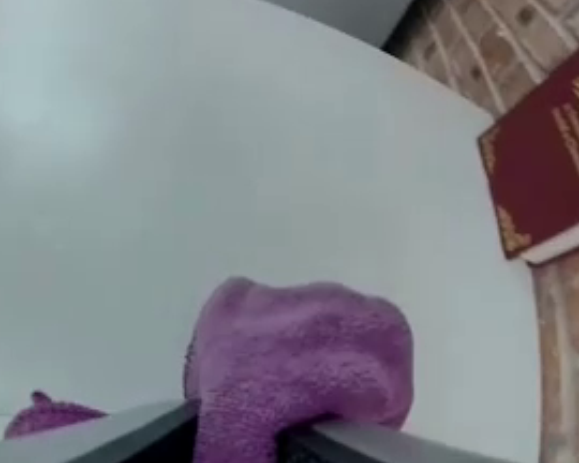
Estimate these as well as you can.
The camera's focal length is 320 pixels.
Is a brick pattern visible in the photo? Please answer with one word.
Yes
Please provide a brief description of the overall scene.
Purple fabric is held at the gripper, above a smooth, pale surface. A dark red book with gold decoration lies at the right edge, near an area with a brick pattern.
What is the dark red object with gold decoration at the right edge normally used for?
Reading
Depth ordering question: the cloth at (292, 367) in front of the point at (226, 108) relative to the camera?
yes
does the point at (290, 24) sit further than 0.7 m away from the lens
no
